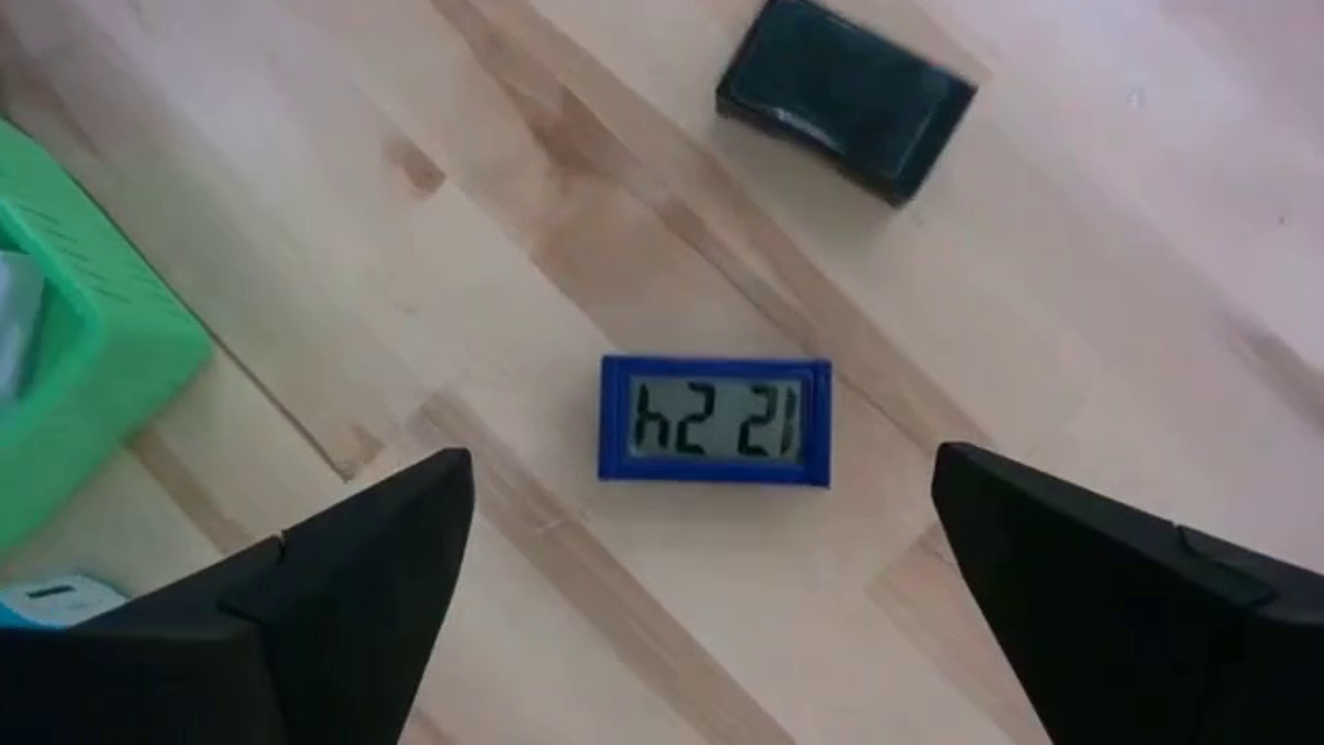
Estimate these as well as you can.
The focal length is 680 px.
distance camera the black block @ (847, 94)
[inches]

7.0 in

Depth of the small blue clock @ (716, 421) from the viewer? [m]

0.181 m

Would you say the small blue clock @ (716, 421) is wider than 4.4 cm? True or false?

false

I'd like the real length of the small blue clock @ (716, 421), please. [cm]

6.2 cm

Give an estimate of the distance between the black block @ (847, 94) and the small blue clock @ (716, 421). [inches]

3.6 in

